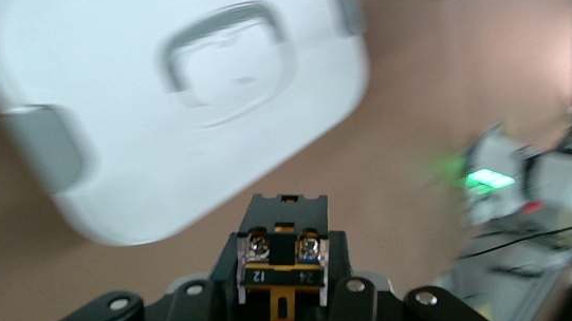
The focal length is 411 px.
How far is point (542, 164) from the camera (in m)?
0.90
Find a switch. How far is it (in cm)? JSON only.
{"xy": [280, 260], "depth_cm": 12.7}
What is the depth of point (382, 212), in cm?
80.3
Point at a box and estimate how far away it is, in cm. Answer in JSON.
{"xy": [109, 23], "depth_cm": 30.3}
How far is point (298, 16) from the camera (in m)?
0.42
